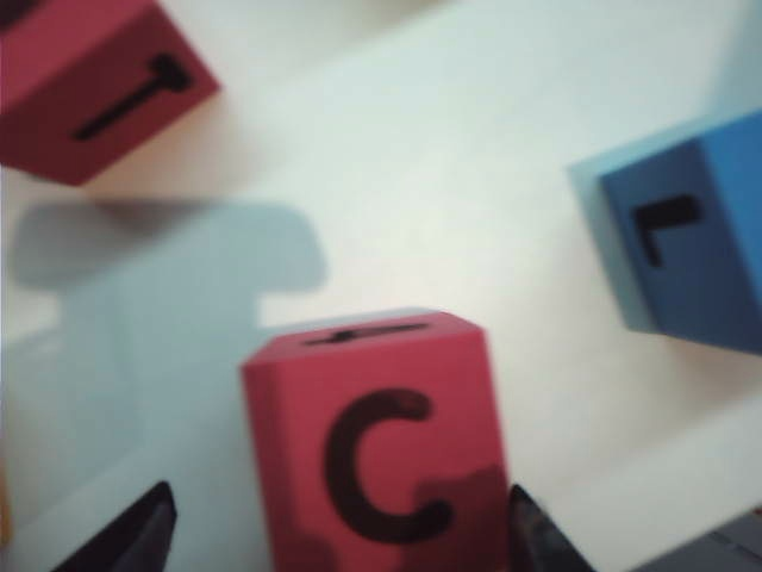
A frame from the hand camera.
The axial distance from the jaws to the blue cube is 0.05 m.
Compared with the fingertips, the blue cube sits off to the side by 0.08 m to the right.
